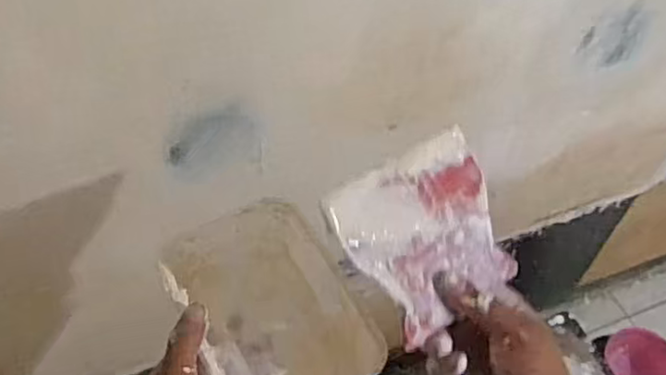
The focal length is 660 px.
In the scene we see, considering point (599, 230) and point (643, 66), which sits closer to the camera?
point (643, 66)

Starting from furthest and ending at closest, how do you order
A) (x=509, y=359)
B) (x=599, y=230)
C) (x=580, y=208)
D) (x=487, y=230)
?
(x=599, y=230) > (x=580, y=208) > (x=487, y=230) > (x=509, y=359)

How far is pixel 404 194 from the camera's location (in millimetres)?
415

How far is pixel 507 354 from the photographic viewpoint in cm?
40.2

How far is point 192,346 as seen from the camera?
44.1 centimetres

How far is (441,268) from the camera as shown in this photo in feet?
1.363

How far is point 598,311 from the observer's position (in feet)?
5.592

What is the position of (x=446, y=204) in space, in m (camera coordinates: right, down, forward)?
(0.074, 0.011, 0.431)

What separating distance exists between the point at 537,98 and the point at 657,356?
2.140ft

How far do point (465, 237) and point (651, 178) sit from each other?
0.995 meters

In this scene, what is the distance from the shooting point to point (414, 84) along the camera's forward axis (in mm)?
793

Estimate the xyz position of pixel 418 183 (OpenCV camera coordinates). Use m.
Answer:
(0.055, -0.003, 0.423)

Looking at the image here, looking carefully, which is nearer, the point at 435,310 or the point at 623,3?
the point at 435,310

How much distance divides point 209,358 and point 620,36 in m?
0.704

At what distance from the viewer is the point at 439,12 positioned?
28.60 inches

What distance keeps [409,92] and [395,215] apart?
0.417 meters

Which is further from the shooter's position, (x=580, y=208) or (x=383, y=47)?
(x=580, y=208)

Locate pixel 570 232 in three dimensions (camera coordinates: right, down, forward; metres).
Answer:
(0.508, 0.096, 1.410)

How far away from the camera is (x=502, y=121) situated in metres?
0.889

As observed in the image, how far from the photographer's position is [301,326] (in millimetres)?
506

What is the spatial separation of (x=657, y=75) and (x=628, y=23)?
193 mm

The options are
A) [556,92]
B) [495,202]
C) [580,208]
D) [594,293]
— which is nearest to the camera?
[556,92]

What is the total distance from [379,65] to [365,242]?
0.411m
